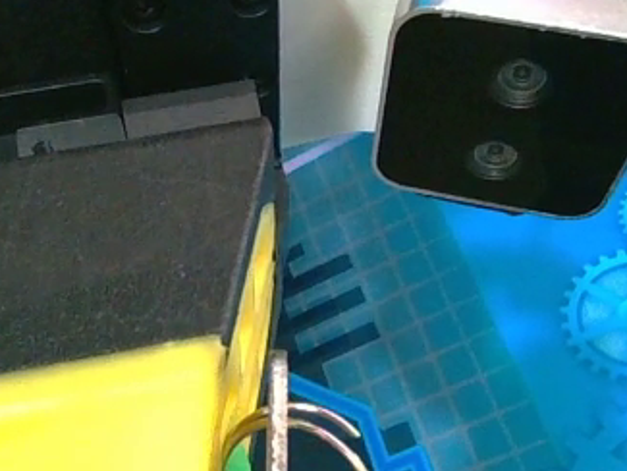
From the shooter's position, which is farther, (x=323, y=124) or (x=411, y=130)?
(x=323, y=124)

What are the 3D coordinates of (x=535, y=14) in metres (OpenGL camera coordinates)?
(0.031, 0.031, -0.110)

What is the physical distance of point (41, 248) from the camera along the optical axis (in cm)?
8.9

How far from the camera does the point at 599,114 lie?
121mm

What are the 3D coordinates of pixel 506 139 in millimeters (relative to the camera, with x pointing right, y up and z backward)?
(32, 16, -130)

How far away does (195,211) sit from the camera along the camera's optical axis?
0.305 ft

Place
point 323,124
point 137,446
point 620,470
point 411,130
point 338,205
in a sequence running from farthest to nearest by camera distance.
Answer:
point 338,205
point 620,470
point 323,124
point 411,130
point 137,446

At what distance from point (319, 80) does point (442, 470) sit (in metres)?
0.605

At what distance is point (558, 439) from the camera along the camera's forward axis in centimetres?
66.3

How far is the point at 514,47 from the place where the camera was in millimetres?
114

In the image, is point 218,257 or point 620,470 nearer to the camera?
point 218,257

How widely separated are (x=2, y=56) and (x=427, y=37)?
0.063 m

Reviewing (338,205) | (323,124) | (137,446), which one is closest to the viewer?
(137,446)

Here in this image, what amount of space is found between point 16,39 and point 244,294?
0.168 ft

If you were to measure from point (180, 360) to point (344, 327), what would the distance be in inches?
27.96

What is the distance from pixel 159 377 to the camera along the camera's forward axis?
8.0 centimetres

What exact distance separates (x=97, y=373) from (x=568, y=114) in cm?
8.3

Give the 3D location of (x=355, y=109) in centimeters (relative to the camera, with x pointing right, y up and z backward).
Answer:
(0.8, 2.5, -15.1)

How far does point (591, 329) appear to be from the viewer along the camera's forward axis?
69.6 centimetres

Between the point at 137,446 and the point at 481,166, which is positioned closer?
the point at 137,446

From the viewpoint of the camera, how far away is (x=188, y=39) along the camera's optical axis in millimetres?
110

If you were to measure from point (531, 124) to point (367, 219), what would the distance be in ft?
2.320

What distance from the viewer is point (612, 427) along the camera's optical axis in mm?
652
